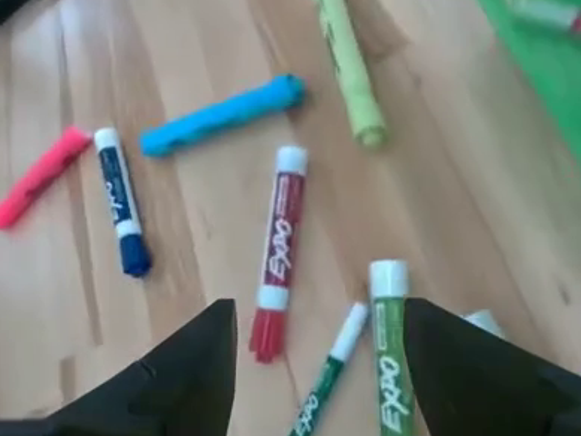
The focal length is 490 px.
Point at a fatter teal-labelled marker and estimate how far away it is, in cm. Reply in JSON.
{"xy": [389, 271], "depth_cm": 23.3}
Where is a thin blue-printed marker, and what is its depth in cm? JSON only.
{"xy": [138, 263], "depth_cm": 31.5}
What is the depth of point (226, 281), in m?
0.29
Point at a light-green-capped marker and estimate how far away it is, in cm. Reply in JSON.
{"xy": [366, 118], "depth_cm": 25.9}
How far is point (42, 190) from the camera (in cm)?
40.2
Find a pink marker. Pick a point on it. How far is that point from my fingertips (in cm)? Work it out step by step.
Where the fingertips would meet: at (320, 314), depth ~ 10.9 cm
Pink marker: at (266, 342), depth ~ 25.7 cm
Forward = object depth - fingertip depth = 25.7 - 10.9 = 14.8 cm
Right of the fingertips ~ -1.4 cm
Down from the fingertips ~ 4.0 cm
Straight-line distance = sqrt(forward**2 + right**2 + down**2) = sqrt(14.8**2 + (-1.4)**2 + 4.0**2) = 15.4 cm
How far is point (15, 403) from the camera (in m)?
0.36
